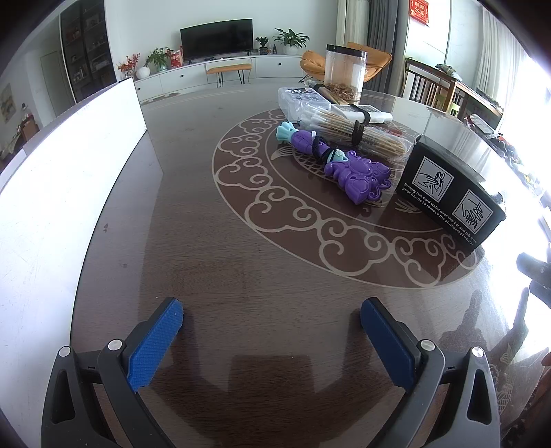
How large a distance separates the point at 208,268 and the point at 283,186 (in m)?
0.091

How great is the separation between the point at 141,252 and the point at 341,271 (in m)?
0.141

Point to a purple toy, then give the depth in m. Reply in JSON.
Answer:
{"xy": [348, 169], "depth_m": 0.161}

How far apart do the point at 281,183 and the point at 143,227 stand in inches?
4.80

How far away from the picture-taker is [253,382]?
90mm

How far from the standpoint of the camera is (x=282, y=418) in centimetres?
7.8

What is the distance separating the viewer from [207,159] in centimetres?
20.2

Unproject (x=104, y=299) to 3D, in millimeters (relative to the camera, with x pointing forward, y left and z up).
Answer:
(113, 118, -43)

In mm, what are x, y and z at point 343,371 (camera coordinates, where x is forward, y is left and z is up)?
(92, -39, -70)

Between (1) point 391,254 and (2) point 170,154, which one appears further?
(2) point 170,154

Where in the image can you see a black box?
[451,193]

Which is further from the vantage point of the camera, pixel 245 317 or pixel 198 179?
pixel 198 179

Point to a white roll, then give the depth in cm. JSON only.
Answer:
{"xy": [365, 114], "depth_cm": 25.3}

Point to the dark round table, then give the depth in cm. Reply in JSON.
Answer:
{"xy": [241, 262], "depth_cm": 13.2}

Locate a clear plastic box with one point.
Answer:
(301, 98)

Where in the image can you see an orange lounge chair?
(376, 62)

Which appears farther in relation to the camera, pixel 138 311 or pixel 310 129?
pixel 310 129

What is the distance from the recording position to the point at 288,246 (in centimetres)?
13.9

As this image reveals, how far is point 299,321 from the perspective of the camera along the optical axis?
0.362 feet

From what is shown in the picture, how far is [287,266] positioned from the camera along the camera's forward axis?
130 millimetres

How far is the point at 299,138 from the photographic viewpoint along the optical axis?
7.50 inches

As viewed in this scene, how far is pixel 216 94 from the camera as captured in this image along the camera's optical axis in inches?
14.29

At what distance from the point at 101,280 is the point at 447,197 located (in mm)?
284
